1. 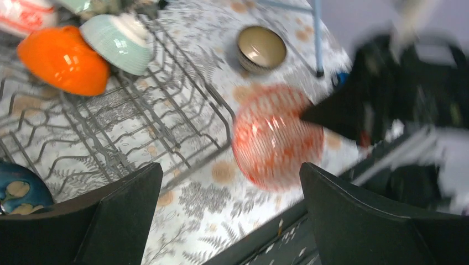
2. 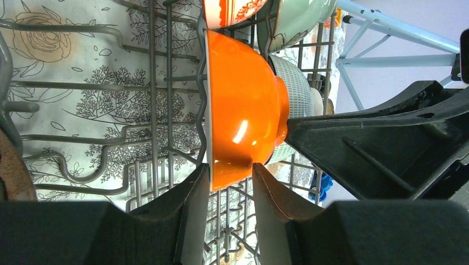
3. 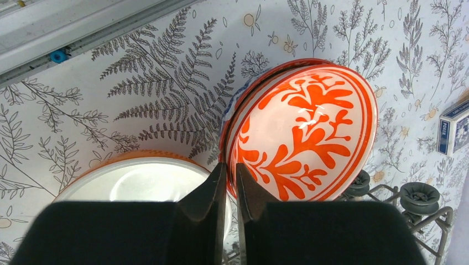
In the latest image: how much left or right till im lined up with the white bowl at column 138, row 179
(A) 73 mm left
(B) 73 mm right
(A)
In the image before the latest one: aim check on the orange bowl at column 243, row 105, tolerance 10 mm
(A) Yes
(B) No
(B)
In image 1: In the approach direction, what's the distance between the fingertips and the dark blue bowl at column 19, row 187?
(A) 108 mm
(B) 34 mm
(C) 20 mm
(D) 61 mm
(B)
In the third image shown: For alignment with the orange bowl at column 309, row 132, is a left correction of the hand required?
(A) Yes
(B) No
(B)
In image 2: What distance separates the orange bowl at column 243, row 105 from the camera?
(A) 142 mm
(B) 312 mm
(A)
